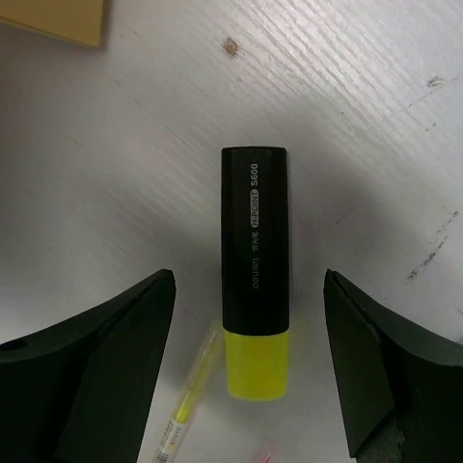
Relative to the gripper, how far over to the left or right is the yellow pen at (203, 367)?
left: 2.2 cm
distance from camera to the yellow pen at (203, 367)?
17.6 cm
